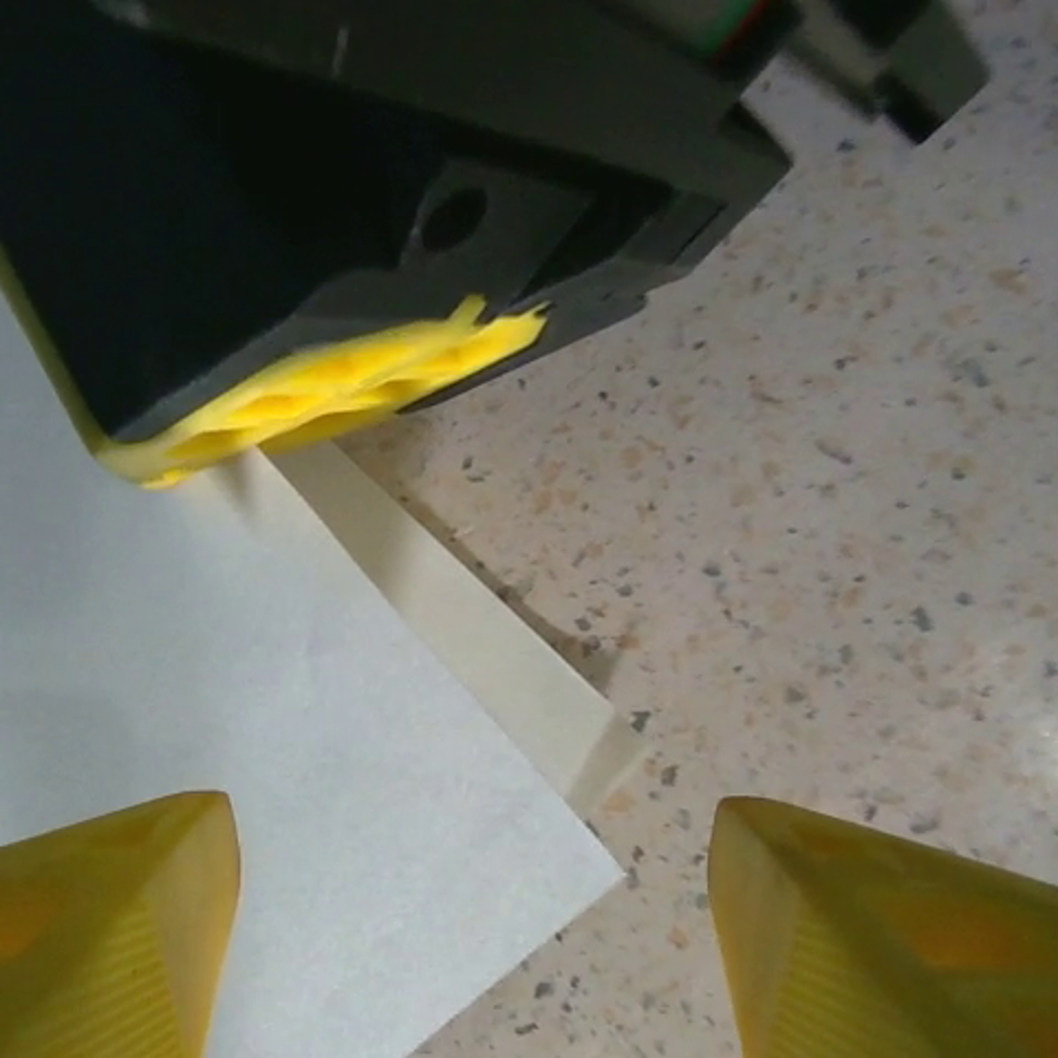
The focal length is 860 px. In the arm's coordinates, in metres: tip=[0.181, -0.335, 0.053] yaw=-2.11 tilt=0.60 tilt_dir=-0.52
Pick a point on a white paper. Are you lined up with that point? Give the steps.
White paper: pixel (20, 644)
Spot straight below the gripper: (473, 778)
Gap right in the image ≈ -0.075 m
Gap up in the image ≈ 0.020 m
Image right, in the arm's axes = (cos(yaw), sin(yaw)) = (cos(-2.11), sin(-2.11)) = (-0.513, -0.858)
Image up, in the arm's axes = (-sin(yaw), cos(yaw)) = (0.858, -0.513)
Move = gap right * image right + gap up * image up = -0.075 * (-0.513, -0.858) + 0.020 * (0.858, -0.513) = (0.056, 0.054) m
Target = tip + move = (0.181, -0.335) + (0.056, 0.054) = (0.237, -0.281) m
Length of the move = sqrt(0.056^2 + 0.054^2) = 0.078 m
Lined up (within 0.02 m)? 0.078 >= 0.02, so no
